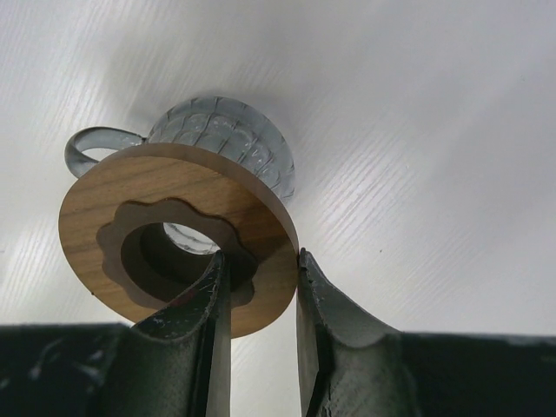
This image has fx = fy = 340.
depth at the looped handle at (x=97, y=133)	8.4 inches
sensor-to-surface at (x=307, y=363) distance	3.6 inches
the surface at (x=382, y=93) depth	8.9 inches
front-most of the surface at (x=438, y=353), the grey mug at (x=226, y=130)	the surface at (x=438, y=353)
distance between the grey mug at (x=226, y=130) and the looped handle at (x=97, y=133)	3.2 inches
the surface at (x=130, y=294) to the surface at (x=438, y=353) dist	5.7 inches
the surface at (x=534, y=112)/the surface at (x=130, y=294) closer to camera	the surface at (x=130, y=294)
